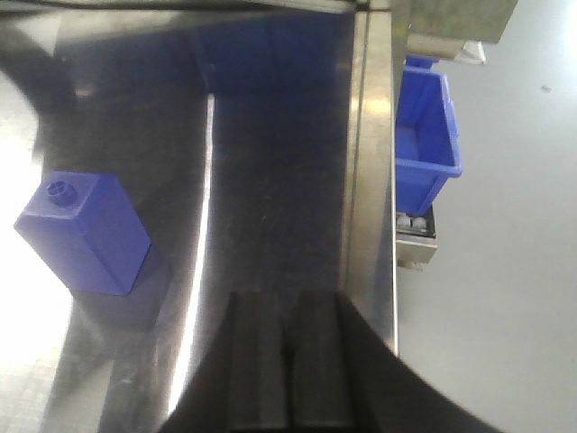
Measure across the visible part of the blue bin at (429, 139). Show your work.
Real span ~ 31.0 cm
Edges: (429, 70), (429, 207)
Span in pixels = 207 - 70 = 137 px
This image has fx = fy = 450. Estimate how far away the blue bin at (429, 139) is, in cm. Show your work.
Distance from the camera = focal length * real span / span in pixels = 450 * 31.0 / 137 = 101.8 cm
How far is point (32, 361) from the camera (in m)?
0.254
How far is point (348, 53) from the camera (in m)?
0.447
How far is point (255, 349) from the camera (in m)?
0.091
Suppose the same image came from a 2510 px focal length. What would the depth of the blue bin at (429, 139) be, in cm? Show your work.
Distance from the camera = focal length * real span / span in pixels = 2510 * 31.0 / 137 = 568.0 cm
